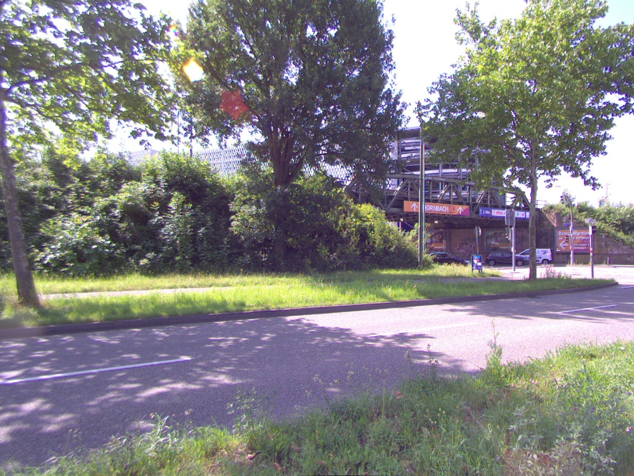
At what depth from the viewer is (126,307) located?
341 inches

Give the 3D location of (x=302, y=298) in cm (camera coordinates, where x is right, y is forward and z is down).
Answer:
(-38, 1045, 155)

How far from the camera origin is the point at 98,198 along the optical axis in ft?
71.4

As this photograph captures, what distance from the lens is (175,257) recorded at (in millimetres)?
20202

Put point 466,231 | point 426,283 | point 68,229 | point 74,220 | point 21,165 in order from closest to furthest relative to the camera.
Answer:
point 426,283
point 68,229
point 74,220
point 21,165
point 466,231

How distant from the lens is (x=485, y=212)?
4275 centimetres

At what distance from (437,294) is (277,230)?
10915 millimetres

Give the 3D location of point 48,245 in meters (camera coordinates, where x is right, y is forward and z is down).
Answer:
(-12.03, 18.51, 0.33)

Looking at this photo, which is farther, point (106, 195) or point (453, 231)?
point (453, 231)

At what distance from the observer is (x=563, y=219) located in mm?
38504

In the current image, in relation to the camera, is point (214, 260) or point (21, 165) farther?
point (21, 165)

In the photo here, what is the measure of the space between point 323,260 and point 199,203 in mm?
8118

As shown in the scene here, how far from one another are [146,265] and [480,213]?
35.6 m

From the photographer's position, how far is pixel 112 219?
68.7ft

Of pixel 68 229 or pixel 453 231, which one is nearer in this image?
pixel 68 229

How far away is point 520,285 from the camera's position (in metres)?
14.6

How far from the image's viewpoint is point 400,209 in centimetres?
3797

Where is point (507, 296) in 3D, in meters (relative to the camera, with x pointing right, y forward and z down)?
(6.49, 12.81, 1.91)

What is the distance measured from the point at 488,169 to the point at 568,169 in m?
5.43

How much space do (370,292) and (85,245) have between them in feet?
45.9

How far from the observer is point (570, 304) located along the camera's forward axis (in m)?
10.4

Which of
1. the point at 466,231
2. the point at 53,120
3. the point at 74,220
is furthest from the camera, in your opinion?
the point at 466,231

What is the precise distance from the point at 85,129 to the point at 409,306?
10929mm
